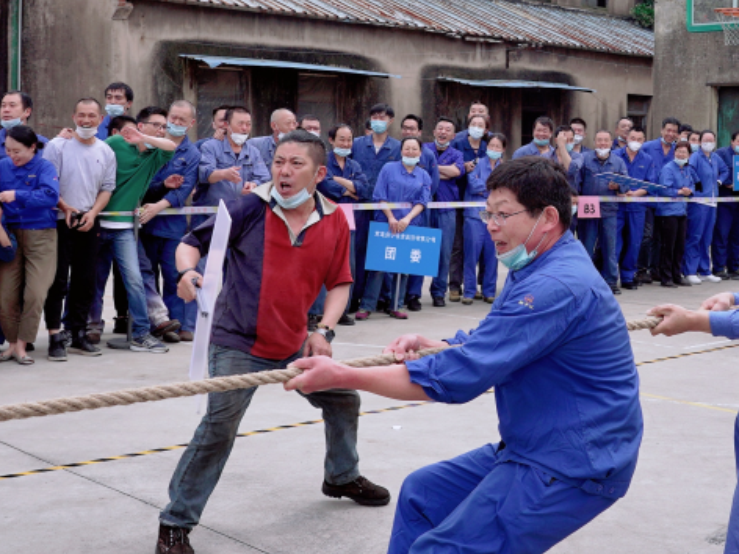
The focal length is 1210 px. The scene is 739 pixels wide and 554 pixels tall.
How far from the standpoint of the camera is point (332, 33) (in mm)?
23749

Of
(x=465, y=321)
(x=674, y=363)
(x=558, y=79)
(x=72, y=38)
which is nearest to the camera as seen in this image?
(x=674, y=363)

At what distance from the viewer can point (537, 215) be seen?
146 inches

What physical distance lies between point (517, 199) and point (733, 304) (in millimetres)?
1656

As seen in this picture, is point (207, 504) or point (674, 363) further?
point (674, 363)

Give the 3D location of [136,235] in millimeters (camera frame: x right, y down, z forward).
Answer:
(-1858, -346, 10217)

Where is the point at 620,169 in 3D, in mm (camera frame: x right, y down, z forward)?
(3029, -1293, 14325)

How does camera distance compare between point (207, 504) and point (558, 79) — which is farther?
point (558, 79)

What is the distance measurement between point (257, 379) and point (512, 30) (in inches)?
960

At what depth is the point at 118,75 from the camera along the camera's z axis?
21.0 meters

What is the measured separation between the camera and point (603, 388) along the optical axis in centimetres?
365

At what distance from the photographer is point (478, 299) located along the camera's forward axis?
13.5m

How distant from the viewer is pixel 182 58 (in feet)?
71.1

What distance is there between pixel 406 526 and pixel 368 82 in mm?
21308

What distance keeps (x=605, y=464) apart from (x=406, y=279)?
8.99 meters

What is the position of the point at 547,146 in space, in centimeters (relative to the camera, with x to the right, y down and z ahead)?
(195, -143, 1311)

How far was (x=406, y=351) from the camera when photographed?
13.0ft

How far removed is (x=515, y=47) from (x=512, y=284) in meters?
24.1

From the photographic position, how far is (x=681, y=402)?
7903 millimetres

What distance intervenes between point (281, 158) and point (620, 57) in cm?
2610

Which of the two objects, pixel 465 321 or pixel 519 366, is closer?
pixel 519 366

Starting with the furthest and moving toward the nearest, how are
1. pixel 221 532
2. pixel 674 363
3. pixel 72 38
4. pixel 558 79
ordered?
pixel 558 79 > pixel 72 38 > pixel 674 363 > pixel 221 532

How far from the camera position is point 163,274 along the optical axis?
35.4 ft
